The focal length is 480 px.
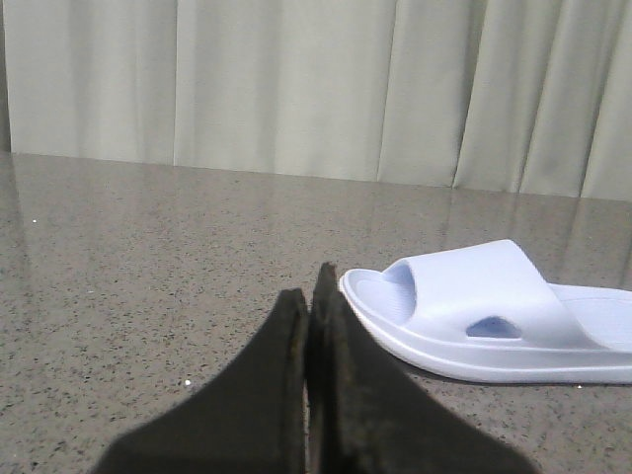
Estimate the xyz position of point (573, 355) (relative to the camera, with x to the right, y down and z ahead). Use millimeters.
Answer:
(149, 82, 284)

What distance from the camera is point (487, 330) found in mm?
287

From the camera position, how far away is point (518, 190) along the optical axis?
29.82 inches

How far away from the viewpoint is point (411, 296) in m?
0.334

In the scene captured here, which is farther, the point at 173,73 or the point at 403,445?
the point at 173,73

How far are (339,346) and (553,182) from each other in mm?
759

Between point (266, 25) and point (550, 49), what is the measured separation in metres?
0.405

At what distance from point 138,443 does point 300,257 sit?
1.289ft

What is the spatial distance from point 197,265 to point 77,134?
0.455 metres

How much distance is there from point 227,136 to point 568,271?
0.500 m

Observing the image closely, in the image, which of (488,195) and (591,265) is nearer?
(591,265)

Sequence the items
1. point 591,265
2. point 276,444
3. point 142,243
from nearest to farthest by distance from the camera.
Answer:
1. point 276,444
2. point 142,243
3. point 591,265

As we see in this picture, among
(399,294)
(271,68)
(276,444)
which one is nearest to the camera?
(276,444)

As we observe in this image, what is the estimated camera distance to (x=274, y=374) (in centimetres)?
7.8

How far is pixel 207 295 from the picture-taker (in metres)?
0.362

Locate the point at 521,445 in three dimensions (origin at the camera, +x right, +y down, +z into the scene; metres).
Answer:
(0.100, 0.113, 0.239)

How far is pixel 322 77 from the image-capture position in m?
0.710

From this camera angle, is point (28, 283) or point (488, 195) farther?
point (488, 195)

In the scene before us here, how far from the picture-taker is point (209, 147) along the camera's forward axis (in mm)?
750

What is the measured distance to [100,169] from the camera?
71.2 centimetres

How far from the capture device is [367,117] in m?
0.724

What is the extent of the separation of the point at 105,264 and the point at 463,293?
28.6 centimetres

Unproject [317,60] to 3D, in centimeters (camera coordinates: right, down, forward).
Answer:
(0.1, -22.3, 70.3)
